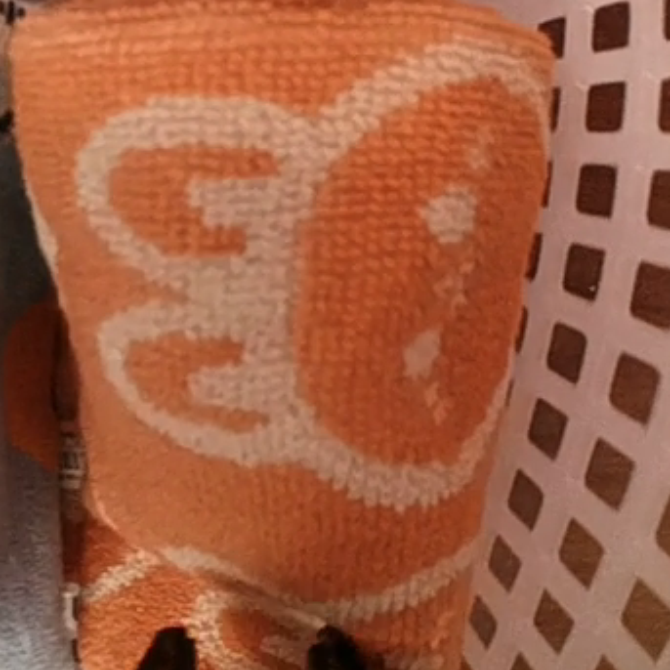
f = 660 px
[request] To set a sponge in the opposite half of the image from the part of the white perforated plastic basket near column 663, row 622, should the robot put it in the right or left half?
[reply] left
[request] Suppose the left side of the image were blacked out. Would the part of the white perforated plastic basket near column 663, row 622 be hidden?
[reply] no
